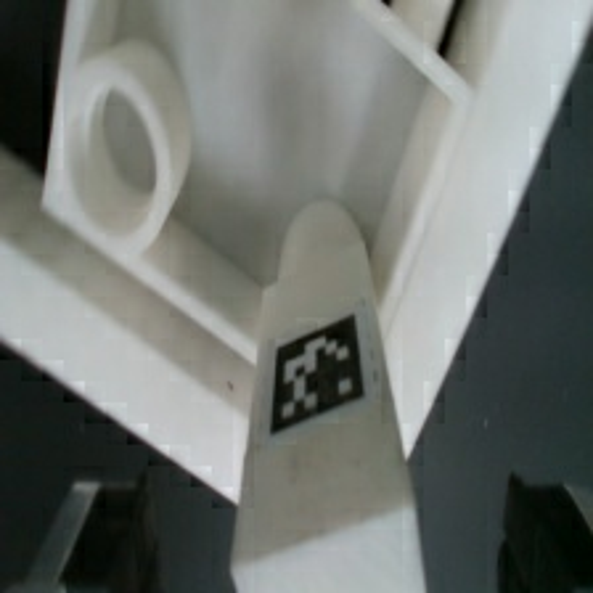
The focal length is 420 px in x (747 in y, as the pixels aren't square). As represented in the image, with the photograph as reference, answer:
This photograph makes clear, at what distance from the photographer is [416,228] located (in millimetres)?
124

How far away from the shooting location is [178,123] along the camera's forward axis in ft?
0.431

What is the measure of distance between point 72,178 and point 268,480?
84mm

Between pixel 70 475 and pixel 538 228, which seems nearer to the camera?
pixel 538 228

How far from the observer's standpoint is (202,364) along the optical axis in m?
0.144

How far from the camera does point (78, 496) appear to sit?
0.250 ft

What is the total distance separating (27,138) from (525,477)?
21.0 cm

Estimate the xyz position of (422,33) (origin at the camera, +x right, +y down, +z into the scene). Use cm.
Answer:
(3.6, -4.3, 12.4)

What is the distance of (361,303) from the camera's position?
0.104 m

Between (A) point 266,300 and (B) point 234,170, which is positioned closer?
(A) point 266,300

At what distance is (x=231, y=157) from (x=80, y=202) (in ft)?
0.157

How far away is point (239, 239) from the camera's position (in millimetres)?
154

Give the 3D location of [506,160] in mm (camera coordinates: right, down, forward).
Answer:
(58, -21, 118)

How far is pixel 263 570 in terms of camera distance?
0.071 m

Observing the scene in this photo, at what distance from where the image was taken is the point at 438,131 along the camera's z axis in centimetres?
12.2

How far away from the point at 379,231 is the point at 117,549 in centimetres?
10.5

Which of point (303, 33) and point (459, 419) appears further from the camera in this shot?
point (459, 419)
